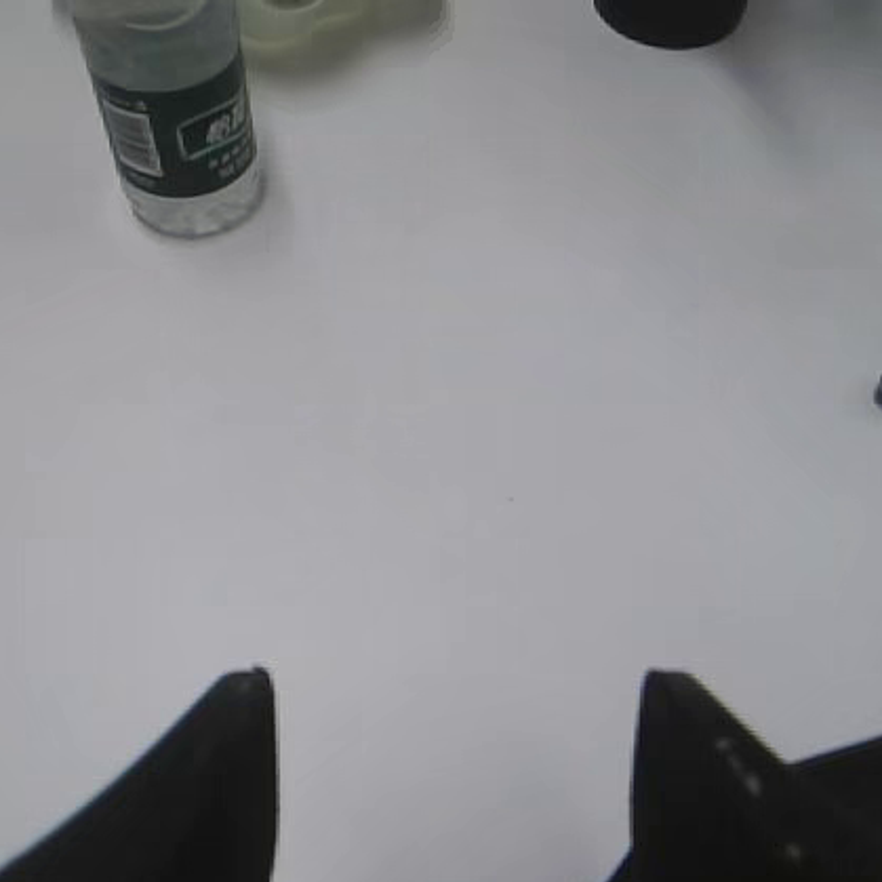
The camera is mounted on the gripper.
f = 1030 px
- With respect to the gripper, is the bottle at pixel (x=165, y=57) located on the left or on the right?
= left
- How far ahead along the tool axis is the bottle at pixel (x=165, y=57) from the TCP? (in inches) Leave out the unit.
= 11.5
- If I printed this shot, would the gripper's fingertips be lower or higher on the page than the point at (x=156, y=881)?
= higher
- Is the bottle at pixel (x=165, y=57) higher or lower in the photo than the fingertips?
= higher
